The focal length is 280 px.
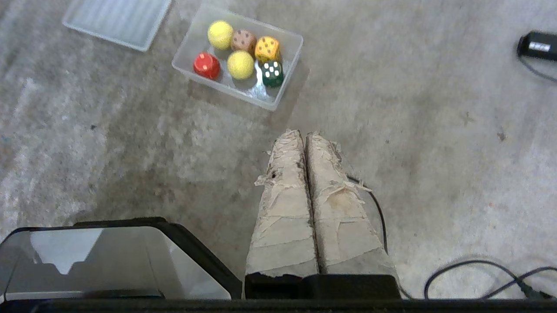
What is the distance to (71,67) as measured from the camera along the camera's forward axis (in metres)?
0.76

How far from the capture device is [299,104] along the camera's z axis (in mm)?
689

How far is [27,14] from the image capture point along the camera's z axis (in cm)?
80.0

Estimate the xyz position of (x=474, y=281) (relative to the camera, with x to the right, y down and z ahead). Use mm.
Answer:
(428, 274, 602)

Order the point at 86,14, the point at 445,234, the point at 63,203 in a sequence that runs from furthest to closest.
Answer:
the point at 86,14 → the point at 63,203 → the point at 445,234

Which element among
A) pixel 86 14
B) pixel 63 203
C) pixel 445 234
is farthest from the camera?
pixel 86 14

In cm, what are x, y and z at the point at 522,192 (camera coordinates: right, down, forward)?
(55.1, 8.1, 62.4)

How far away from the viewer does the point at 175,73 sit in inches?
28.71

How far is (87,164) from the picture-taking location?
0.70 meters

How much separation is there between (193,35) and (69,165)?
0.46 meters

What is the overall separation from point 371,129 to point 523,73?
391mm

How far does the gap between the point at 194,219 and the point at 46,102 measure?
525mm

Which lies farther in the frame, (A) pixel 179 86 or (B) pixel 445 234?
(A) pixel 179 86

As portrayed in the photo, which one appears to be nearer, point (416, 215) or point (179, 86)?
point (416, 215)

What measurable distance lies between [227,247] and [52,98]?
2.030 ft

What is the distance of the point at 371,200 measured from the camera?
63.5 centimetres

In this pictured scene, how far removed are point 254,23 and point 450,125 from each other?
522 millimetres

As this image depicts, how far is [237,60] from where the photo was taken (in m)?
0.66

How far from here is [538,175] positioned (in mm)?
627

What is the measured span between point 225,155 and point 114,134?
0.980ft

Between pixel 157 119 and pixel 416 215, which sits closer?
pixel 416 215

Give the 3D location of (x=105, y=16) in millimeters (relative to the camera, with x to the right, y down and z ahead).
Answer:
(-484, -390, 775)

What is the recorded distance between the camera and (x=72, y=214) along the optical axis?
0.69 meters
